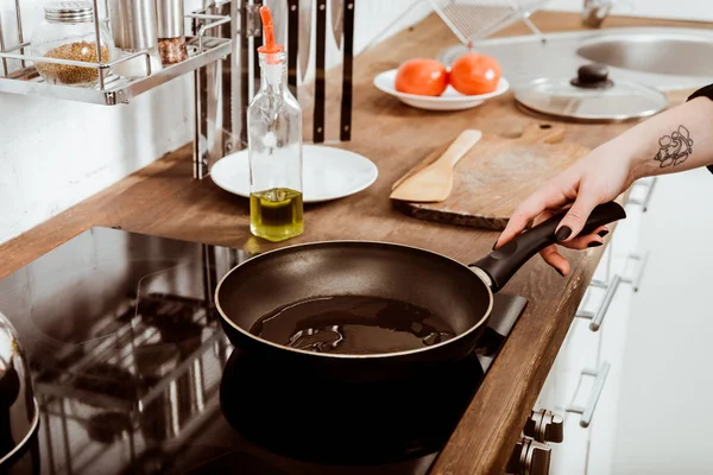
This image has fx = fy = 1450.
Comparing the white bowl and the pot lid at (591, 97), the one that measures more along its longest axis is the pot lid.
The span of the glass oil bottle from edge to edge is 0.06 metres.
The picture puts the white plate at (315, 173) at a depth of 1.87 metres.
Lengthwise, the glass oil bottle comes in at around 0.27 metres.
